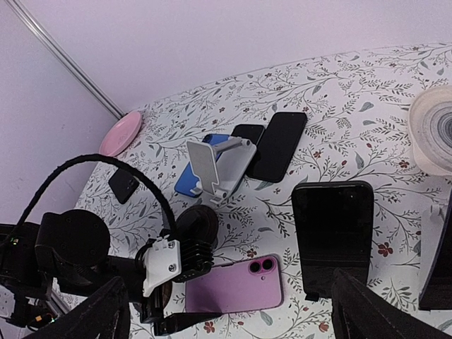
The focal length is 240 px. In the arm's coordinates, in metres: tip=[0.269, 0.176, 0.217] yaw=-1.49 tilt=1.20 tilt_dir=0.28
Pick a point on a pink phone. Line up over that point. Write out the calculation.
Pink phone: pixel (244, 286)
Spot straight below the gripper: (314, 314)
Gap right in the picture ≈ -0.088 m
Gap up in the picture ≈ 0.053 m
Picture right, in the arm's axes = (cos(yaw), sin(yaw)) = (cos(-1.49), sin(-1.49)) = (0.081, -0.997)
Picture up, in the arm's axes = (-sin(yaw), cos(yaw)) = (0.997, 0.081)
Move = gap right × picture right + gap up × picture up = -0.088 × (0.081, -0.997) + 0.053 × (0.997, 0.081) = (0.046, 0.092) m
Goal = tip + move = (0.269, 0.176) + (0.046, 0.092) = (0.315, 0.268) m
Length of the move = √(0.046² + 0.092²) = 0.103 m
Already lined up (within 0.02 m)? 0.103 ≥ 0.02, so no
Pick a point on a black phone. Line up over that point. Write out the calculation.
Black phone: pixel (280, 140)
Spot straight below the gripper: (314, 314)
Gap right in the picture ≈ 0.001 m
Gap up in the picture ≈ 0.280 m
Picture right, in the arm's axes = (cos(yaw), sin(yaw)) = (cos(-1.49), sin(-1.49)) = (0.081, -0.997)
Picture up, in the arm's axes = (-sin(yaw), cos(yaw)) = (0.997, 0.081)
Move = gap right × picture right + gap up × picture up = 0.001 × (0.081, -0.997) + 0.280 × (0.997, 0.081) = (0.279, 0.022) m
Goal = tip + move = (0.269, 0.176) + (0.279, 0.022) = (0.548, 0.198) m
Length of the move = √(0.279² + 0.022²) = 0.280 m
Already lined up (within 0.02 m)? 0.280 ≥ 0.02, so no
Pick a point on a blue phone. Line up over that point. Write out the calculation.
Blue phone: pixel (187, 181)
Spot straight below the gripper: (314, 314)
Gap right in the picture ≈ -0.192 m
Gap up in the picture ≈ 0.265 m
Picture right, in the arm's axes = (cos(yaw), sin(yaw)) = (cos(-1.49), sin(-1.49)) = (0.081, -0.997)
Picture up, in the arm's axes = (-sin(yaw), cos(yaw)) = (0.997, 0.081)
Move = gap right × picture right + gap up × picture up = -0.192 × (0.081, -0.997) + 0.265 × (0.997, 0.081) = (0.249, 0.213) m
Goal = tip + move = (0.269, 0.176) + (0.249, 0.213) = (0.518, 0.389) m
Length of the move = √(0.249² + 0.213²) = 0.328 m
Already lined up (within 0.02 m)? 0.328 ≥ 0.02, so no
